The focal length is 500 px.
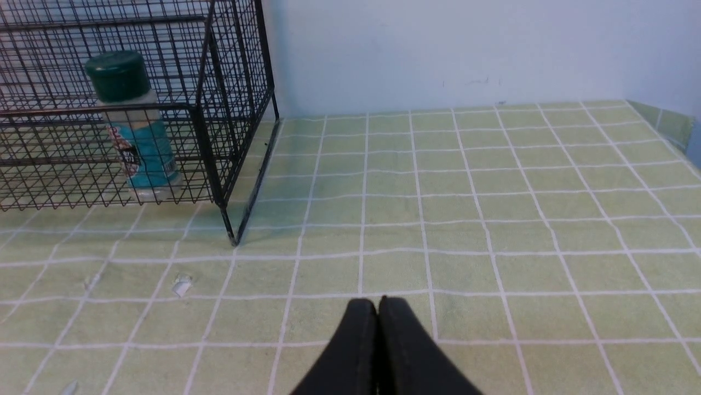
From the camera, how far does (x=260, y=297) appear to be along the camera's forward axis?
0.36m

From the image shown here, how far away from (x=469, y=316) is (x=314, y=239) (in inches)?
5.62

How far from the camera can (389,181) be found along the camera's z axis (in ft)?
1.62

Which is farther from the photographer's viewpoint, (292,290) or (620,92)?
(620,92)

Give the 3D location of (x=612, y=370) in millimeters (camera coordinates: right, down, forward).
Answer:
(47, 30, 89)

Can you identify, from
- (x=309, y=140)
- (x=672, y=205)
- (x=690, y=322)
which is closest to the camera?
(x=690, y=322)

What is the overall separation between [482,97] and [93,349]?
51.1cm

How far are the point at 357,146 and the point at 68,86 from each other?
375 millimetres

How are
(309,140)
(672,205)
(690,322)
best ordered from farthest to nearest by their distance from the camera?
(309,140) > (672,205) > (690,322)

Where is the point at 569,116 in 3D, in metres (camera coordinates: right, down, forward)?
(0.262, -0.103, 0.596)

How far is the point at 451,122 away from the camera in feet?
1.97

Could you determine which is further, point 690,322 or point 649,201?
point 649,201

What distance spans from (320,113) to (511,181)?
27.0cm

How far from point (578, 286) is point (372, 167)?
23.3 centimetres

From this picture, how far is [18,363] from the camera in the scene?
32.4 cm

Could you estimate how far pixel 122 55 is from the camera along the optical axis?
16.15 inches

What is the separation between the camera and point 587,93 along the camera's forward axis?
0.63 m

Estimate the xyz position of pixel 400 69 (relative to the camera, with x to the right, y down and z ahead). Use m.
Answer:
(0.062, -0.164, 0.612)

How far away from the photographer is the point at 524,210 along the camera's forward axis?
0.45 metres

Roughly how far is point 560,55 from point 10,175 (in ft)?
2.07

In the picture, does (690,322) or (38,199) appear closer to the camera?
(690,322)

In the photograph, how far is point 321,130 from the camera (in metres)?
0.59

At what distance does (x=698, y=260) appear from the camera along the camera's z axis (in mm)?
384
